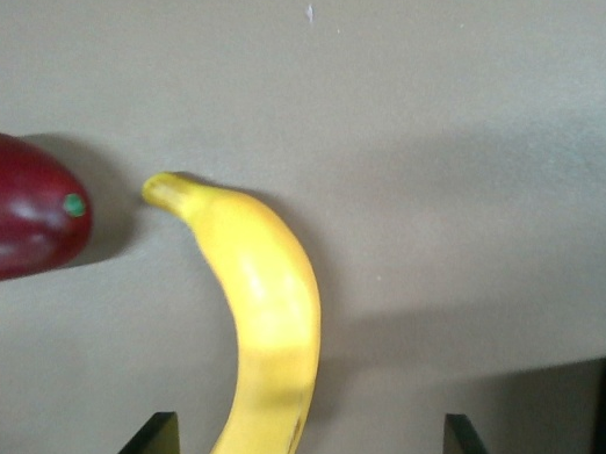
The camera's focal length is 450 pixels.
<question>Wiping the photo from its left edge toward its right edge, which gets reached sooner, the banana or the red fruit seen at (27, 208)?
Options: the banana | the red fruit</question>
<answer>the red fruit</answer>
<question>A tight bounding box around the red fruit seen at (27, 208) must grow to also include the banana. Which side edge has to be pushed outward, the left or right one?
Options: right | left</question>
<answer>right</answer>
